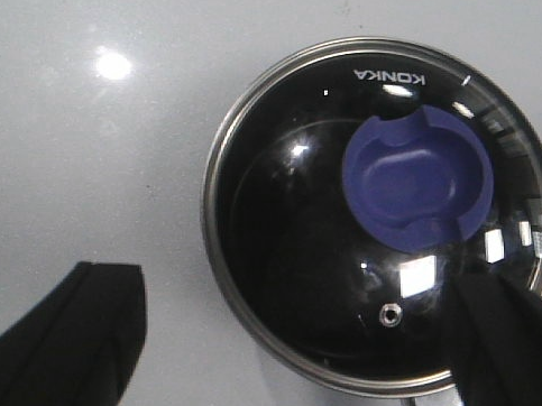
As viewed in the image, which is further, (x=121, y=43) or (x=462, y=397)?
(x=121, y=43)

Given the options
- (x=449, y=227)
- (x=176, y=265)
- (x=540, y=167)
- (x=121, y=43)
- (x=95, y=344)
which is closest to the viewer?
(x=95, y=344)

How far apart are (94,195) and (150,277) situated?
0.061 m

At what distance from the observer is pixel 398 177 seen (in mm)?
217

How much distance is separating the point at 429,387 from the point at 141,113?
23.2 centimetres

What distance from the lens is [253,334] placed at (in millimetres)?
248

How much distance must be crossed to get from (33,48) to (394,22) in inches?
9.42

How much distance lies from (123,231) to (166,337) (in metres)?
0.067

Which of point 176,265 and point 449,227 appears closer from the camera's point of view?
point 449,227

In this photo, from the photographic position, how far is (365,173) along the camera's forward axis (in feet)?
0.697

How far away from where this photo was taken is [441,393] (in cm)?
25.3

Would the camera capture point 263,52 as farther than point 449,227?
Yes

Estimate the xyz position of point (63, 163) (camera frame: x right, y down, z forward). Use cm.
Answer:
(-12.6, -2.5, 34.5)

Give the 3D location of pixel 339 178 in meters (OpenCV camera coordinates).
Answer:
(0.031, -0.011, 0.246)

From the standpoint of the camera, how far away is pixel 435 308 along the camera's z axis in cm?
23.6

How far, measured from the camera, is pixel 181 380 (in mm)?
325

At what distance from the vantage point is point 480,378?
0.093 meters

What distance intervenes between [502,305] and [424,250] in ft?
0.372

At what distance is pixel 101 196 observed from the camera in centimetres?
34.2

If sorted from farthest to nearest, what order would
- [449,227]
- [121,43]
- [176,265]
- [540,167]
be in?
[121,43]
[176,265]
[540,167]
[449,227]

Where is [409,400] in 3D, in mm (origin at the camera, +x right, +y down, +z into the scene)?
(63, 90, 254)

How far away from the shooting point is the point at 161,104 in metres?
0.356

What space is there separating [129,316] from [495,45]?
1.171 feet
